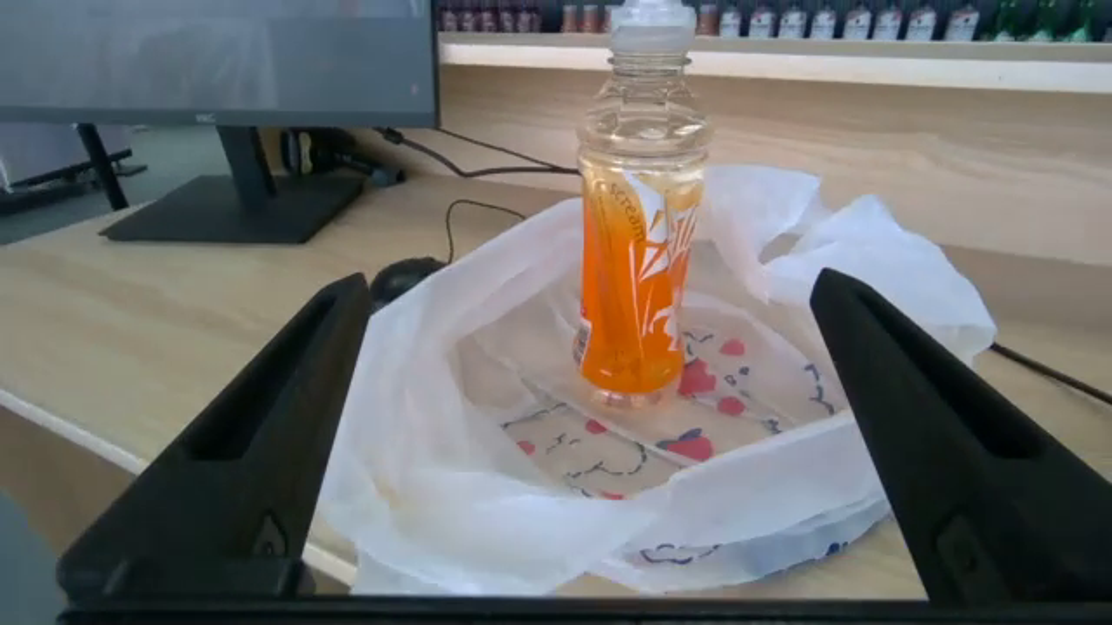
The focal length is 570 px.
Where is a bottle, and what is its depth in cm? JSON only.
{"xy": [647, 129], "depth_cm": 26.9}
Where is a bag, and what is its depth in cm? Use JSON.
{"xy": [504, 488], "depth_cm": 24.8}
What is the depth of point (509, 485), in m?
0.250
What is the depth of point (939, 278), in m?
0.318
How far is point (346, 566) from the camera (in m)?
0.287
